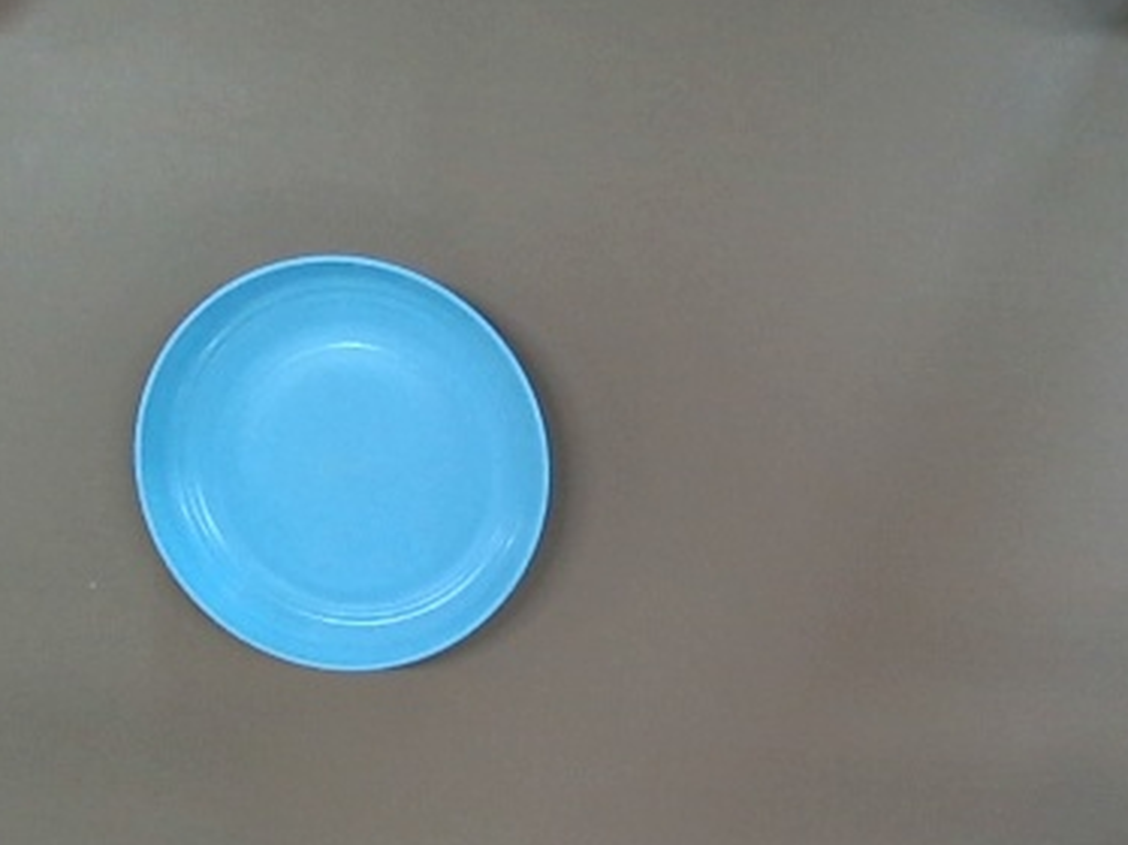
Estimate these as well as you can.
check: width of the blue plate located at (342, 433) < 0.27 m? yes
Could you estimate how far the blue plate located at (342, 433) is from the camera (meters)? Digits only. 0.575
